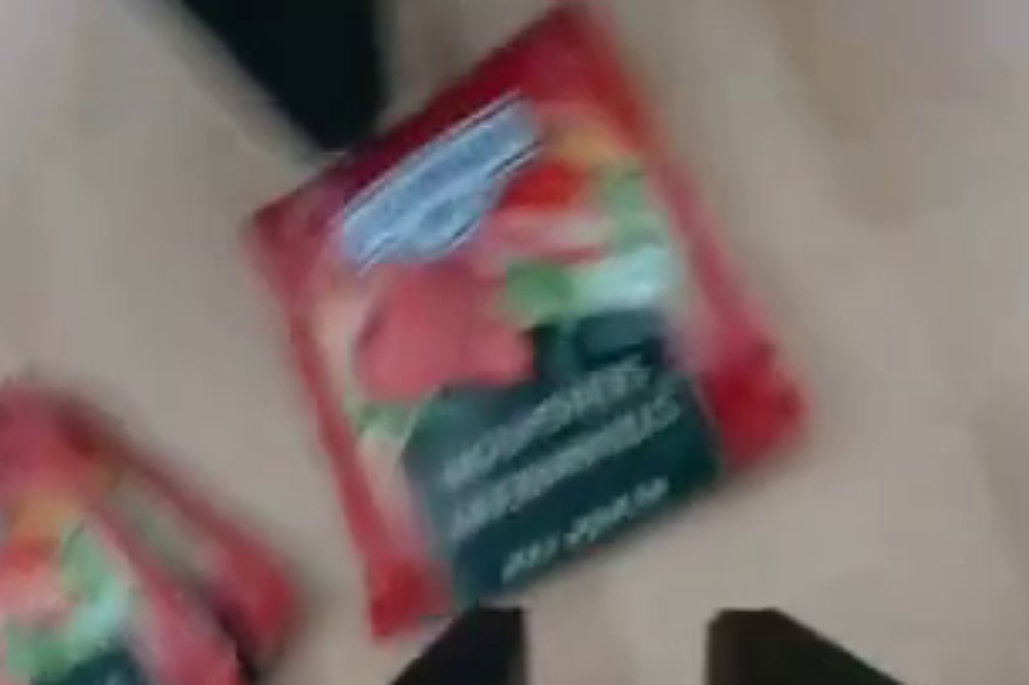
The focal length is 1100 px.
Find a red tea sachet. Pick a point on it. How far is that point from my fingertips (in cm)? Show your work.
Where the fingertips would meet: at (616, 631), depth ≈ 10.9 cm
Red tea sachet: at (548, 382), depth ≈ 15.3 cm
Forward = object depth - fingertip depth = 15.3 - 10.9 = 4.4 cm
Right of the fingertips ≈ -0.5 cm
Down from the fingertips ≈ -2.7 cm
Distance = √(forward² + right² + down²) = √(4.4² + (-0.5)² + (-2.7)²) = 5.2 cm
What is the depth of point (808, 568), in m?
0.136
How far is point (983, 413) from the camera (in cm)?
13.1
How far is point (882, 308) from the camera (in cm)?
13.9
